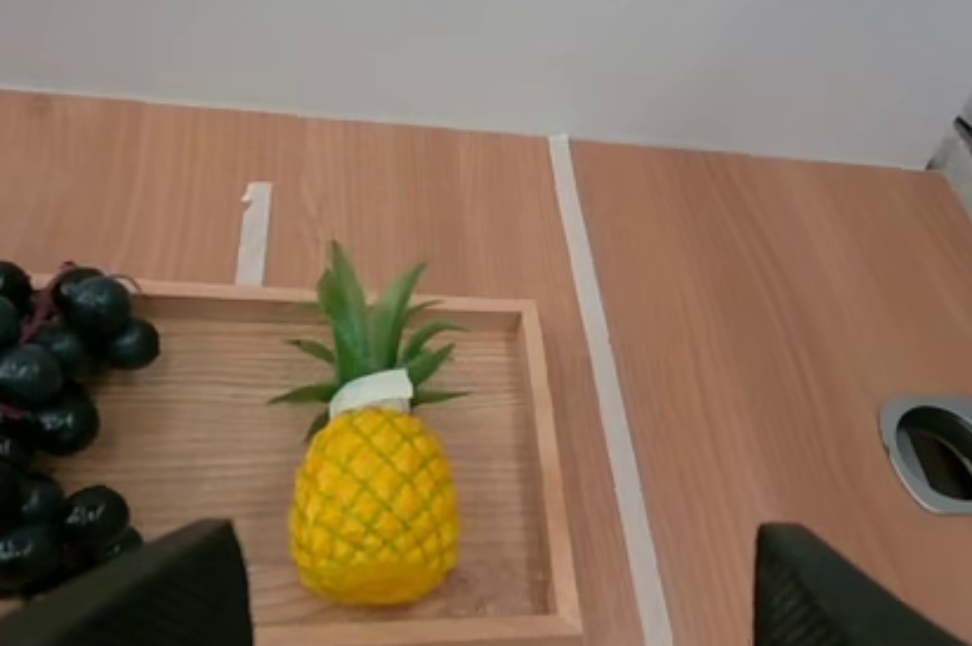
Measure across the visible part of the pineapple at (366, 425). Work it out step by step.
Physical size: about 11.3 cm
Edge pixels: (365, 602), (368, 305)
Apparent size = sqrt((368 - 365)^2 + (602 - 305)^2) = 297 px
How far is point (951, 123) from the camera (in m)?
0.60
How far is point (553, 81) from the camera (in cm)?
52.4
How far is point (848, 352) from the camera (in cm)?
49.0
